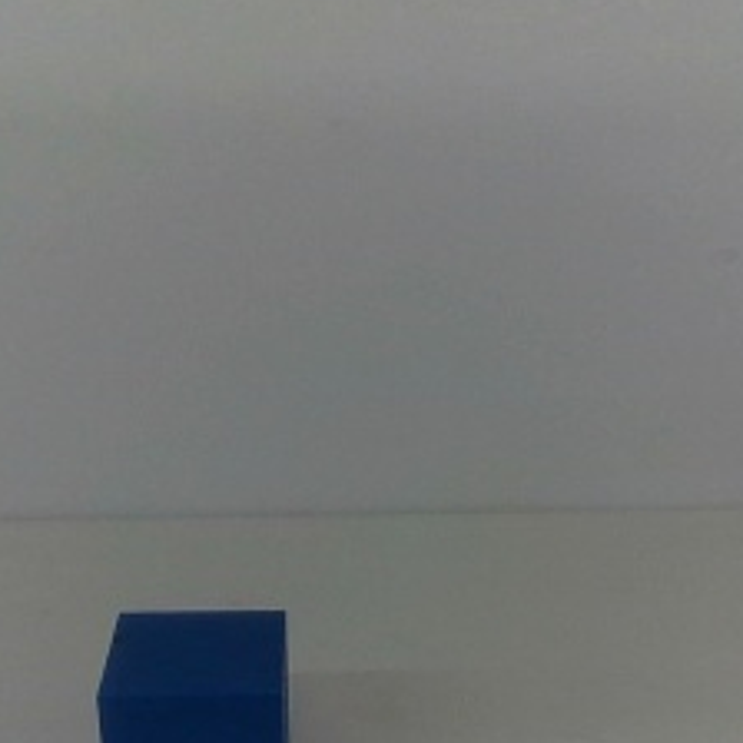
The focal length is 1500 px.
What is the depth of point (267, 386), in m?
0.635
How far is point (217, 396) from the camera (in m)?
0.637
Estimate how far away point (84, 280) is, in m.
0.614
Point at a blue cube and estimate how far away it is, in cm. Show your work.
Location: (190, 681)
Edges: (101, 729), (286, 729)
Apparent size = 286 - 101 = 185 px
True size: about 5.0 cm
Depth = focal length * true size / apparent size = 1500 * 5.0 / 185 = 40.5 cm
